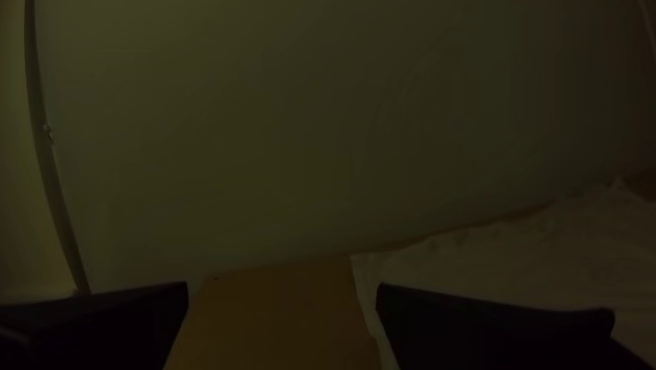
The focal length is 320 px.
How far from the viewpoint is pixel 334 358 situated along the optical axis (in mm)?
267

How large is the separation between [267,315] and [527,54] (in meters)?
0.700

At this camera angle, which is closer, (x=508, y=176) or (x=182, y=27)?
(x=182, y=27)

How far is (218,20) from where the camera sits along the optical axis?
0.510m

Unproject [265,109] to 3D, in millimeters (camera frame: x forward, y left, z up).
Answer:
(546, 106, 134)

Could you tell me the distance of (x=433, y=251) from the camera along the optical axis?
1.485ft

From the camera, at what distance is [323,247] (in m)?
0.594

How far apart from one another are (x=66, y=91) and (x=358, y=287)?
703 millimetres

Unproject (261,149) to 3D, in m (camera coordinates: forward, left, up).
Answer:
(0.558, 0.117, 0.064)

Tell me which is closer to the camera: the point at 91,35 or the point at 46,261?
the point at 91,35

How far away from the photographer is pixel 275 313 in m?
0.364

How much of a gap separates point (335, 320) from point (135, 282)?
506mm

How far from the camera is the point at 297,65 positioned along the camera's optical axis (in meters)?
0.535

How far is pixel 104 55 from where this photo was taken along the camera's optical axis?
0.501 meters

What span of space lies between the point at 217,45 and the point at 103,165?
338 millimetres

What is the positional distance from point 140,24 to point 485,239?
2.386 ft

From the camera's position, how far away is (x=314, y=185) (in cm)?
57.5

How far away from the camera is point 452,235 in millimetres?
491

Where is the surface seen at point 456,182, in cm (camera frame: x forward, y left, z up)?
(58.8, -25.1, 0.8)

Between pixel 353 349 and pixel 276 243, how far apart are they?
338 mm
